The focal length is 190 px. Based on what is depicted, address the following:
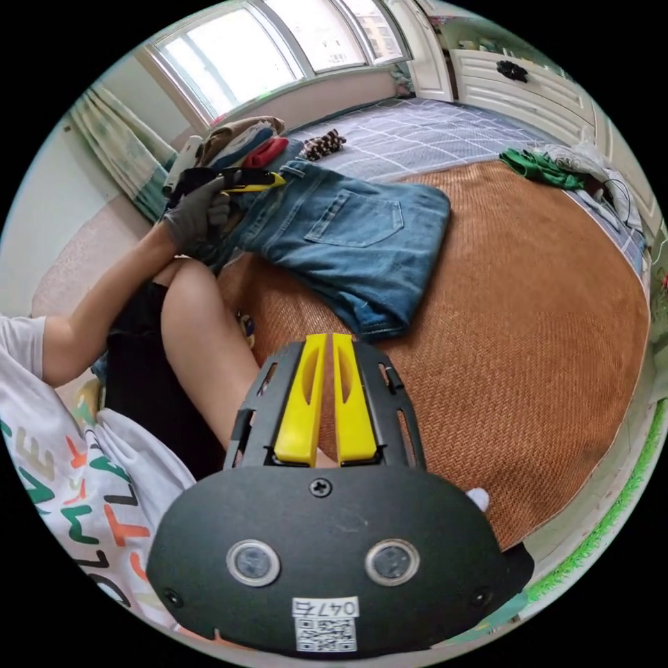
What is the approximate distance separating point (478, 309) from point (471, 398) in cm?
13.0

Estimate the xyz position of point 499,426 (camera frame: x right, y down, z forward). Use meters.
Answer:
(0.203, 0.110, 0.177)

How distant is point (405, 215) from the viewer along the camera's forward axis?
12.33 inches

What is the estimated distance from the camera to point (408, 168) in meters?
0.43

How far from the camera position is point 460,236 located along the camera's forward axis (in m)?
0.30

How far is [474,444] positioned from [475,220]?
407 millimetres

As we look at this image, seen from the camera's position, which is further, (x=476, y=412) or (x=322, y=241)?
(x=322, y=241)

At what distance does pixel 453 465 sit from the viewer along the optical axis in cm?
17.9

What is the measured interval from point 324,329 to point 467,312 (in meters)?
0.22

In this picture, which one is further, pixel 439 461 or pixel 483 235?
pixel 483 235

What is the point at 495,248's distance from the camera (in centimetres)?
26.5

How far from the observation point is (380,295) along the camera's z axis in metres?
0.27

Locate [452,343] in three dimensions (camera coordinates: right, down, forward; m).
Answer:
(0.157, 0.008, 0.238)

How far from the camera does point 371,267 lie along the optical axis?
28.8 cm

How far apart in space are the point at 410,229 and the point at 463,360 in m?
0.23

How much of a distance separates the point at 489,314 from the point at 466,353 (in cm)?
7.6

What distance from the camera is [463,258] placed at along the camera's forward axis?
0.912 ft

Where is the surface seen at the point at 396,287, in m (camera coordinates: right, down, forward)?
(0.085, -0.072, 0.264)

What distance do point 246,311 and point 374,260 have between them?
268 millimetres

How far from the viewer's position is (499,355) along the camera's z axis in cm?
21.0

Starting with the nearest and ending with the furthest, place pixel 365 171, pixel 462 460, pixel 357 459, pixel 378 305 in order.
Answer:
pixel 357 459 → pixel 462 460 → pixel 378 305 → pixel 365 171

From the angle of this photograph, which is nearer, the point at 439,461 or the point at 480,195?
the point at 439,461

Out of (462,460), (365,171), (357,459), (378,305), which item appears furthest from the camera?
(365,171)
